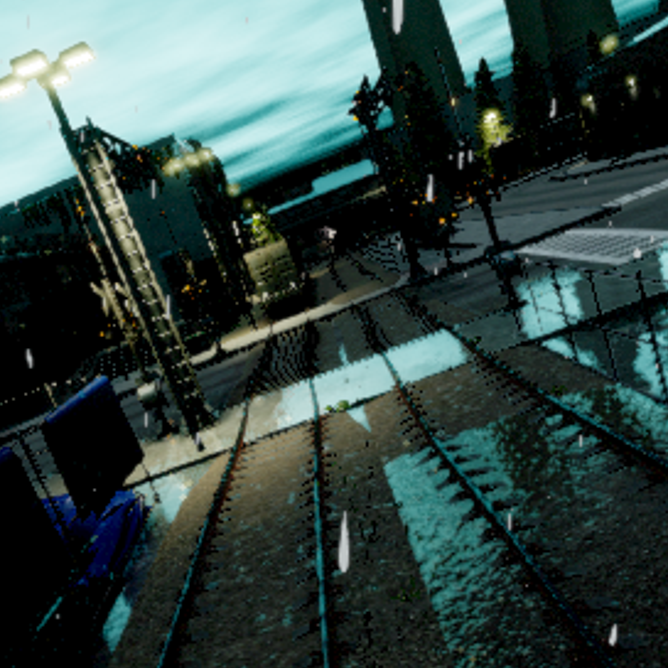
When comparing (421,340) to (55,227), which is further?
(55,227)

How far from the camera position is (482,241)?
46893mm

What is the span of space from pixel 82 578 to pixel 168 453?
813cm

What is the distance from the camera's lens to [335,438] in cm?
1715

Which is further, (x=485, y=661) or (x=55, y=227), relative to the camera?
(x=55, y=227)

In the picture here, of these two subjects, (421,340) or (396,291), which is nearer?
(421,340)

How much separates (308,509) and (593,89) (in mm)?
73482

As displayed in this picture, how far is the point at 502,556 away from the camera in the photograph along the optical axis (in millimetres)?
9087

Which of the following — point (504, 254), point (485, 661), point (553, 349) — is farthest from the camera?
point (504, 254)

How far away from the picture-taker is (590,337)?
729 inches

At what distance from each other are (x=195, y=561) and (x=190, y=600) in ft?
3.72

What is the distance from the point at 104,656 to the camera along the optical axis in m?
10.4

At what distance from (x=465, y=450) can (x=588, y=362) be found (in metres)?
4.56

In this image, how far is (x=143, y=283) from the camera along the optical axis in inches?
890

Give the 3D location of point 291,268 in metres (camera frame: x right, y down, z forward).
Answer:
(-2.55, -3.49, 46.35)

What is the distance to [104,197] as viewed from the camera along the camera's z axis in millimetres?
22287

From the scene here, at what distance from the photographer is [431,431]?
14.3 metres

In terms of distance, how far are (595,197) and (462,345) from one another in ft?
105

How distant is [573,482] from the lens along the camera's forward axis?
1067 centimetres

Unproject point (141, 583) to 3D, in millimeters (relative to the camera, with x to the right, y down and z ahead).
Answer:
(-3316, 4278, 12815)

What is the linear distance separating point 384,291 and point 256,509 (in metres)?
27.9

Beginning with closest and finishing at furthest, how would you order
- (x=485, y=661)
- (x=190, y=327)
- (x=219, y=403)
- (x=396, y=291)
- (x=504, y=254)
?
1. (x=485, y=661)
2. (x=504, y=254)
3. (x=219, y=403)
4. (x=396, y=291)
5. (x=190, y=327)

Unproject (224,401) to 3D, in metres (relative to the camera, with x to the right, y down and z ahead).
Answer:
(-3.96, 2.50, 28.18)
